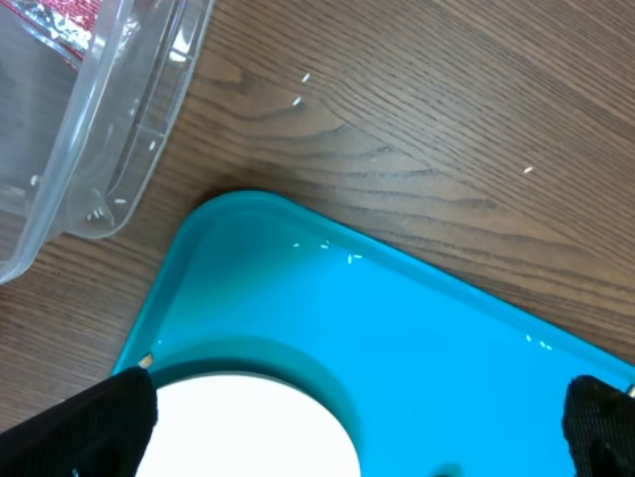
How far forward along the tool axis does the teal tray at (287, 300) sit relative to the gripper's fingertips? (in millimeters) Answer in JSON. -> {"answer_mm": 169}
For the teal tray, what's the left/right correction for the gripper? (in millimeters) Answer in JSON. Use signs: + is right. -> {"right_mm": -49}
